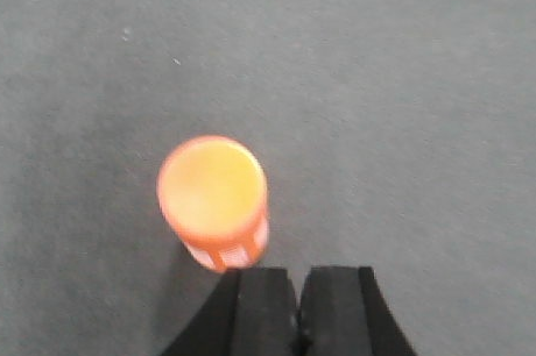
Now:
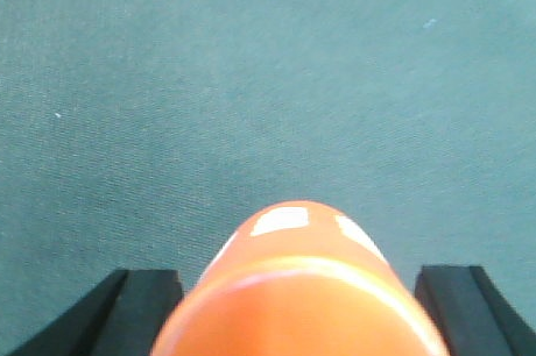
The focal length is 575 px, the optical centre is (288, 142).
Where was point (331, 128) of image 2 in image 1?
[402, 79]
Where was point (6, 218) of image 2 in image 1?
[137, 141]
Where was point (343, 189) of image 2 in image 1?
[412, 129]
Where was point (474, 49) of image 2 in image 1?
[528, 17]
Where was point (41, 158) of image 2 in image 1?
[163, 96]
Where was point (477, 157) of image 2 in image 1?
[528, 107]
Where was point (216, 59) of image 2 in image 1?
[305, 20]
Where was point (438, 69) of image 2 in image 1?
[496, 33]
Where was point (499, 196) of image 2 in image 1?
out of view
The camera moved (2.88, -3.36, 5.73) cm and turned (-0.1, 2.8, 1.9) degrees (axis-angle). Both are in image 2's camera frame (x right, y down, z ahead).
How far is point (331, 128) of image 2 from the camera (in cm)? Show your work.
In image 1: (402, 79)
Lens distortion: small
Without the rotation = (402, 79) rotated by (0.1, -2.8, -1.9) degrees = (371, 75)
Shift in y = 75 − 128 = -53 px
Pixels from centre = 75 − 142 = -67 px
Depth = (focal length × move down − pixels from centre × move ahead) ÷ shift = (575 × (-3.36) − (-67) × 5.73) ÷ (-53) = (-1932 − (-383.91)) ÷ (-53) = -1548.09 ÷ (-53) = 29.2 cm
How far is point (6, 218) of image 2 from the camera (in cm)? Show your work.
In image 1: (137, 141)
Lens distortion: small
Without the rotation = (137, 141) rotated by (0.1, -2.8, -1.9) degrees = (107, 146)
Shift in x = 107 − 6 = 101 px
Pixels from centre = 107 − 288 = -181 px
Depth = (focal length × move right − pixels from centre × move ahead) ÷ shift = (575 × 2.88 − (-181) × 5.73) ÷ 101 = (1656 − (-1037.13)) ÷ 101 = 2693.13 ÷ 101 = 26.7 cm
